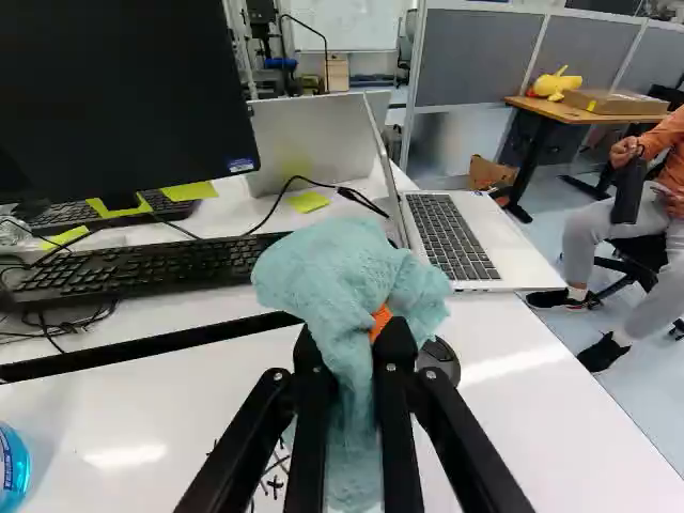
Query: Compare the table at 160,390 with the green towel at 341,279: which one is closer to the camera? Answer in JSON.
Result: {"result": "green towel"}
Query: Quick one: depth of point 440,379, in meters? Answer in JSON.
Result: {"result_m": 0.120}
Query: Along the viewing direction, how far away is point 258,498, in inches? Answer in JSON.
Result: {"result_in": 8.7}
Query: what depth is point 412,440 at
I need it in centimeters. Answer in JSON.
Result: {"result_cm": 9.5}
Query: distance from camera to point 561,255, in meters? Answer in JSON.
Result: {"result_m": 1.616}
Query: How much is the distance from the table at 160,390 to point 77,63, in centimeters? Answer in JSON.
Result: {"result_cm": 35.5}
